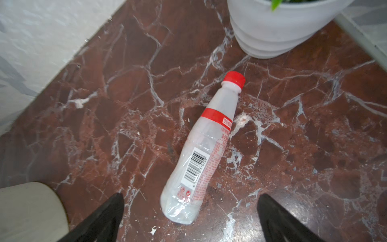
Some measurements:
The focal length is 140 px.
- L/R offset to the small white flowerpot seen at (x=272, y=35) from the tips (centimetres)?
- My estimate is 8.3 centimetres to the right.
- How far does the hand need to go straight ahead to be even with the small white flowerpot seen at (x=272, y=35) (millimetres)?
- 98 millimetres.
